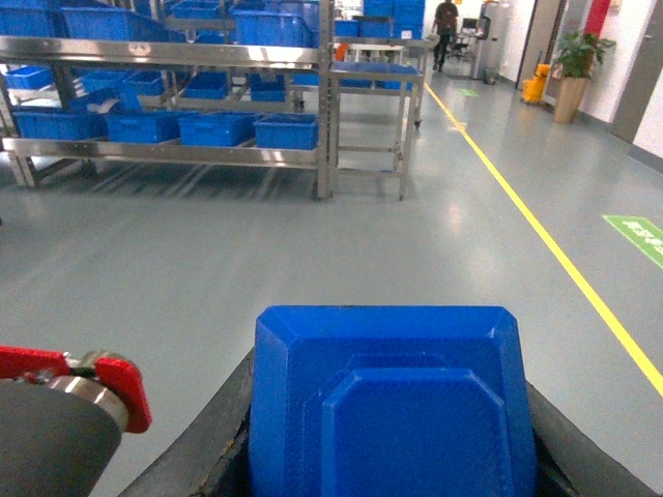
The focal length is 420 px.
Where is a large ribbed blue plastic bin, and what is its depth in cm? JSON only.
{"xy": [378, 401], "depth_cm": 6.2}
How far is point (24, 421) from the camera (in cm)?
32.9
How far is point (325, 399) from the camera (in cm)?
6.2
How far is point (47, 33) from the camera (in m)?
2.175
